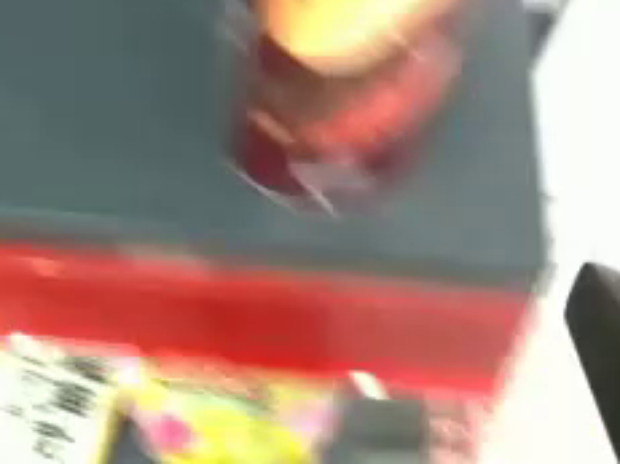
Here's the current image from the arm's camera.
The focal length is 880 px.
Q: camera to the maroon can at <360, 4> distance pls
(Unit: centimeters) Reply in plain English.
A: Somewhere near 22.4 cm.
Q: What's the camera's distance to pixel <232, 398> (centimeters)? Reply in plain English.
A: The depth is 56.6 cm.
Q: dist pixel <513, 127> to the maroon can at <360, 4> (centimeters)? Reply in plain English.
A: approx 10.6 cm
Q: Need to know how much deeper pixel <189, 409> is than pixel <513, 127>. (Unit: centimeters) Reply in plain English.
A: by 26.9 cm
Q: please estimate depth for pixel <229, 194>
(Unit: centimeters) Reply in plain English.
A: The camera is 28.6 cm from pixel <229, 194>.
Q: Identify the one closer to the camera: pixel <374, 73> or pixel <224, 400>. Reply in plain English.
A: Pixel <374, 73> is closer.
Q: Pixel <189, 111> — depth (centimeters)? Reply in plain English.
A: It's roughly 30.6 cm from the lens.
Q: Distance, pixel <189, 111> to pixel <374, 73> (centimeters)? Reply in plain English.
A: Close to 8.7 cm.
